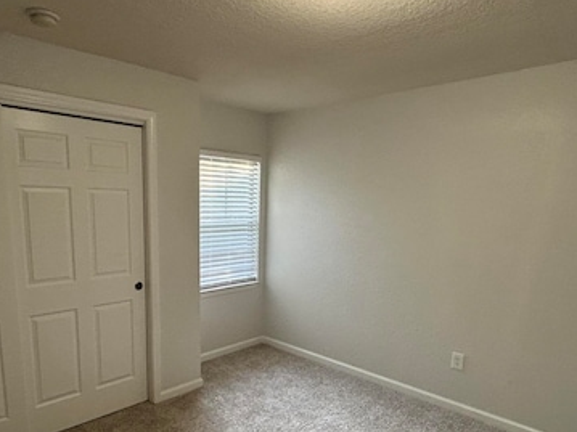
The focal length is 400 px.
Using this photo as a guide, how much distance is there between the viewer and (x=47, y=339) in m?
2.26

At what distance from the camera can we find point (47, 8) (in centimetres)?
188

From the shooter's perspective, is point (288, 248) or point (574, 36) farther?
point (288, 248)

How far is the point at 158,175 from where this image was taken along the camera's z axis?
2793 millimetres

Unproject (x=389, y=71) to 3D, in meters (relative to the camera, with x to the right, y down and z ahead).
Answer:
(0.61, -0.87, 2.81)

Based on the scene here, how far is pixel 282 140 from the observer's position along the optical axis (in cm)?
404

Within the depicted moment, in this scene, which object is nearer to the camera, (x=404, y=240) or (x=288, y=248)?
(x=404, y=240)

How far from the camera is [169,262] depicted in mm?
2866

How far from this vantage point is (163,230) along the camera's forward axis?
9.26ft

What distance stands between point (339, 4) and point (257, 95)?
1.58m

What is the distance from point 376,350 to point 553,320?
1264 mm

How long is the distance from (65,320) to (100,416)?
75cm

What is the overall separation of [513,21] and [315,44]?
2.96ft

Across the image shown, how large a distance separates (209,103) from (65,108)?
1.44 m

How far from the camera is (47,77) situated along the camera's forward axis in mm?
2264

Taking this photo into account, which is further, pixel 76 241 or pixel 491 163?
pixel 491 163

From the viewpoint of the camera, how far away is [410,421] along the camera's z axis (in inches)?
107

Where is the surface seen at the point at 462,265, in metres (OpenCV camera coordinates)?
(1.19, 0.38, 2.94)

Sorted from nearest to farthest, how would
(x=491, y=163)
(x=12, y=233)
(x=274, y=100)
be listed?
(x=12, y=233) < (x=491, y=163) < (x=274, y=100)

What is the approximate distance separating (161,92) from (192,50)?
0.51 meters

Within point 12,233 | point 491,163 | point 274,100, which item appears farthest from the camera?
point 274,100

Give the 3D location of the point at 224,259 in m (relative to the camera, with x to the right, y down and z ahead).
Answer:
(-0.63, 0.44, 3.80)

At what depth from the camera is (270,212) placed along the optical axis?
4163 mm
